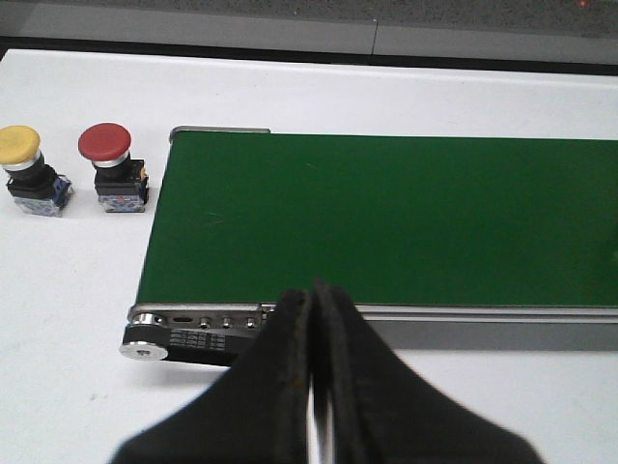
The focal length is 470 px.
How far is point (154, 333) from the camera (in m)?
0.277
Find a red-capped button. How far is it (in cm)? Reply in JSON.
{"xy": [103, 142], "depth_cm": 36.0}
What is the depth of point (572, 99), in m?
0.534
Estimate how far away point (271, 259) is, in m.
0.313
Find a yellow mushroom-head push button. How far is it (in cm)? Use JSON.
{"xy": [42, 192], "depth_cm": 38.4}
